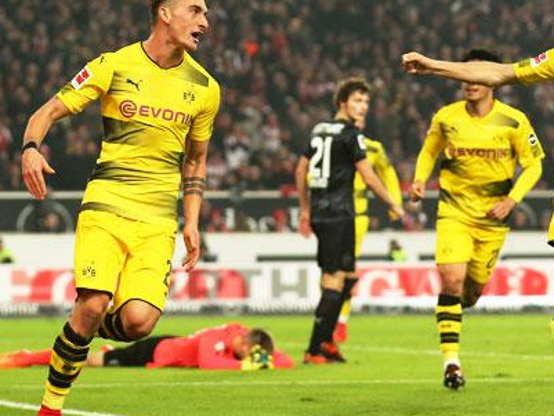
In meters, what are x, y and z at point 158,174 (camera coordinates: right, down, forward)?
(-0.65, -0.18, 10.23)

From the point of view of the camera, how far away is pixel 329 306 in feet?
56.8

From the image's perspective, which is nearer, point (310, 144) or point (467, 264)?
point (467, 264)

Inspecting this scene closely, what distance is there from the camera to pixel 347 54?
4007 cm

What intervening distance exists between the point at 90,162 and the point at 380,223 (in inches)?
215

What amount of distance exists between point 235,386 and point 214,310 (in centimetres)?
1622

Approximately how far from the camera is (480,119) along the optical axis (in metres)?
14.7

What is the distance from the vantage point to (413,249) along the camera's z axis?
3300 centimetres

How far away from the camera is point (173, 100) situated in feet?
33.6

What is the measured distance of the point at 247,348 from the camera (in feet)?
53.9

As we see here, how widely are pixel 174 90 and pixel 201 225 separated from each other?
73.7 feet

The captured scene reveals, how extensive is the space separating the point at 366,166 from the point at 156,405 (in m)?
5.42

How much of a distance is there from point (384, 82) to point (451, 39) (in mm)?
2829

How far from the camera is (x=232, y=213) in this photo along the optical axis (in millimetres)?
33358

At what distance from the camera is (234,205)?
3336cm

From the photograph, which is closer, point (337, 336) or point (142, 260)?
point (142, 260)

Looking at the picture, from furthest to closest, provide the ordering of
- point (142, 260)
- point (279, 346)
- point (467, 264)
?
point (279, 346)
point (467, 264)
point (142, 260)

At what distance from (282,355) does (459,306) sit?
275cm

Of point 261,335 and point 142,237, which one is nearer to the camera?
point 142,237

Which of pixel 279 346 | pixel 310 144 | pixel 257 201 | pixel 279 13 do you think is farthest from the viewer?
pixel 279 13

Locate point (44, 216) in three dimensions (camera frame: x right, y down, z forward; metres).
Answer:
(-4.03, 0.14, 32.43)

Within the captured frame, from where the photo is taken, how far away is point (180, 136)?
10.3 m

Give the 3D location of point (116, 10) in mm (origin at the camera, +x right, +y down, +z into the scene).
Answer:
(-3391, -4181, 39482)
